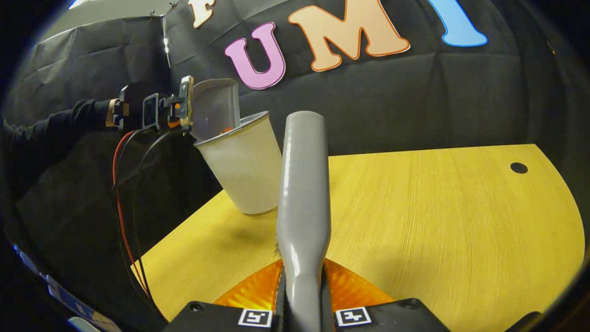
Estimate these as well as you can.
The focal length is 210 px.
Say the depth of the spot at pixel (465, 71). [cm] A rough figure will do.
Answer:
45
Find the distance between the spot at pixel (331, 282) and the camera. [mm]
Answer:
97
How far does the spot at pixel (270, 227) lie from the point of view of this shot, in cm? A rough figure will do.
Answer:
46
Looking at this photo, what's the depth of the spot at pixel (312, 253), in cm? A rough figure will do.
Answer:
10
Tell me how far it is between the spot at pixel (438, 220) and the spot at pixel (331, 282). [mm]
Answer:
308
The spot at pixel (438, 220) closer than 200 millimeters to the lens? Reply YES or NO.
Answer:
NO.
